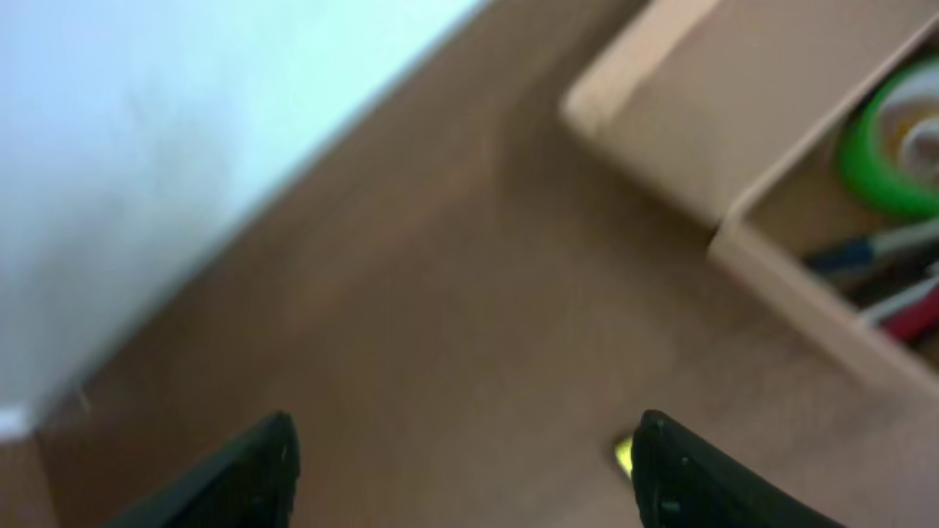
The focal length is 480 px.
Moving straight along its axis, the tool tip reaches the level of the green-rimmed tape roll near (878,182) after twenty-four centimetres.
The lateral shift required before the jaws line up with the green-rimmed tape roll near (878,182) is twenty-seven centimetres to the right.
